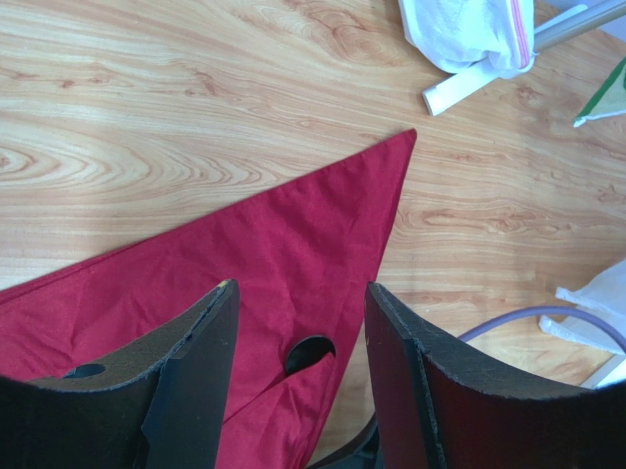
1. How far ahead of the fingertips, along the approach axis, is the cloth located at (463,31)? Give it in millimetres.
approximately 363 mm
2. left/right distance from the fingertips to the cloth located at (463,31)
Give it in millimetres.
right by 164 mm
